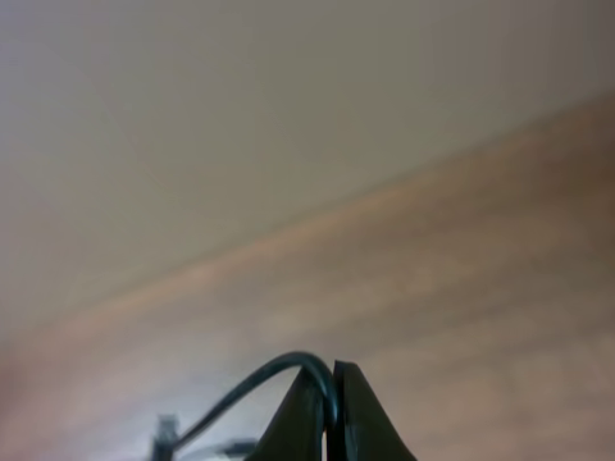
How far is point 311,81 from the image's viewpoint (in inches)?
18.24

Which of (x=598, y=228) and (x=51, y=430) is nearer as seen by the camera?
(x=598, y=228)

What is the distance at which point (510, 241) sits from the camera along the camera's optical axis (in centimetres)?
45.4

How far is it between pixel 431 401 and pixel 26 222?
54.7 cm

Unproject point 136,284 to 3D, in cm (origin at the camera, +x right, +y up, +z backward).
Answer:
(-27.3, -8.7, -68.3)

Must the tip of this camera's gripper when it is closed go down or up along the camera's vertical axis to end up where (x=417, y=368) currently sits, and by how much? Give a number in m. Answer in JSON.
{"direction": "down", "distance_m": 0.106}

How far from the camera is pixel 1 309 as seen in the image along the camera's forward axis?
27.05 inches

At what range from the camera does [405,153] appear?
1.807 ft

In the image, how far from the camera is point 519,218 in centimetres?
46.7

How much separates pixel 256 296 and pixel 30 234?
31.8cm

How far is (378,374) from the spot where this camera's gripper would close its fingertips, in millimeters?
363

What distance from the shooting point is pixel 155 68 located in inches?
17.10

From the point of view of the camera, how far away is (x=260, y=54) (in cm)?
43.5

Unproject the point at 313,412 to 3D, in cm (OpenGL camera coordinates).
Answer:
(0.1, -3.0, -6.9)

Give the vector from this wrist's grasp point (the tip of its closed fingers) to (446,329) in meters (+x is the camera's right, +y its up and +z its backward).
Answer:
(0.141, -0.070, -0.332)

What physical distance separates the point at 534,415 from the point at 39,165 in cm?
58.6

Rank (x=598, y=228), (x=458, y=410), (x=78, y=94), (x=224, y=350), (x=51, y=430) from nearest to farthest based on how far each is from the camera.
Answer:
(x=458, y=410) < (x=598, y=228) < (x=78, y=94) < (x=224, y=350) < (x=51, y=430)

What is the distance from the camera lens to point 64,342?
0.689 metres

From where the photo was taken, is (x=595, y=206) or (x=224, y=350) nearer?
(x=595, y=206)

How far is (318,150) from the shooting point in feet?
1.745

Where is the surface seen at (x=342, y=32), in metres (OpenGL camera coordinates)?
(0.037, 0.206, -0.428)

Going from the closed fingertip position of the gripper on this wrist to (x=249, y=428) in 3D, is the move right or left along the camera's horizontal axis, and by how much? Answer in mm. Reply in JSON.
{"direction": "left", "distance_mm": 69}

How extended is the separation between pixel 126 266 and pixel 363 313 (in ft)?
1.253

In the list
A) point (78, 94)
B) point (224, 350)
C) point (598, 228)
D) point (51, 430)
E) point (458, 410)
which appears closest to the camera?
point (458, 410)

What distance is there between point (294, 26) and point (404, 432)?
1.349 feet

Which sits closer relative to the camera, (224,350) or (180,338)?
(224,350)

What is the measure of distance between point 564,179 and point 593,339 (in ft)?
0.653
